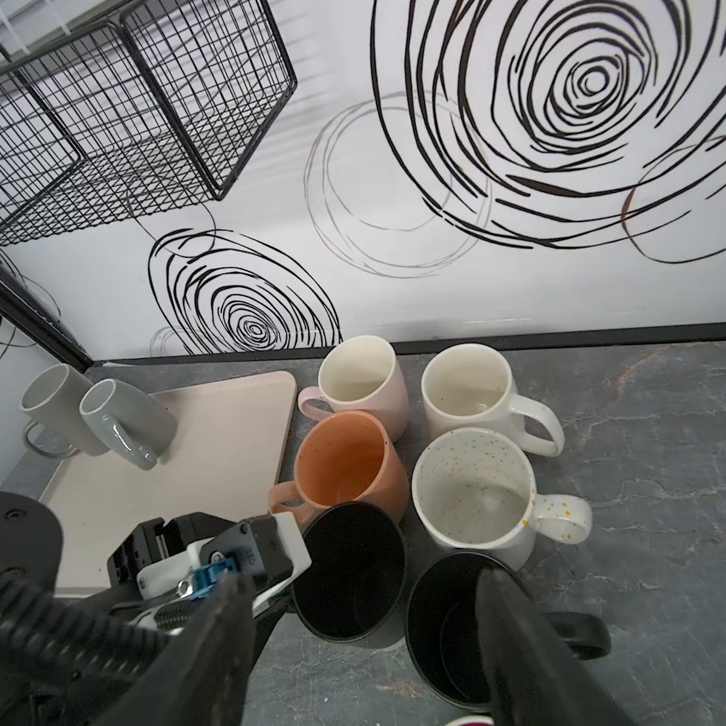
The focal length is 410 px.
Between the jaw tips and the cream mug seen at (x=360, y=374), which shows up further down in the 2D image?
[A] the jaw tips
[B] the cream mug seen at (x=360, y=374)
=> [A] the jaw tips
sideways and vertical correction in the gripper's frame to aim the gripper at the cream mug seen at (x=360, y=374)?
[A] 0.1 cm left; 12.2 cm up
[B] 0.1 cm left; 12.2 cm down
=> [B] 0.1 cm left; 12.2 cm down
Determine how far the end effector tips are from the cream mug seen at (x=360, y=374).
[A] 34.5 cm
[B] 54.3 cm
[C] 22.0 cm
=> [A] 34.5 cm
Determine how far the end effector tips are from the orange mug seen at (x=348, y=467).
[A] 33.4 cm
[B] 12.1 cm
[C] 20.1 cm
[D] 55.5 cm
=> [A] 33.4 cm
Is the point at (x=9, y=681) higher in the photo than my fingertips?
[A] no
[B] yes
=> [A] no
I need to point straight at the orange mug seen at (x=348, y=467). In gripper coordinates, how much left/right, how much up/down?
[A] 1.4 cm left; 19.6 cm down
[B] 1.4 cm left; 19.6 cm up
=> [A] 1.4 cm left; 19.6 cm down
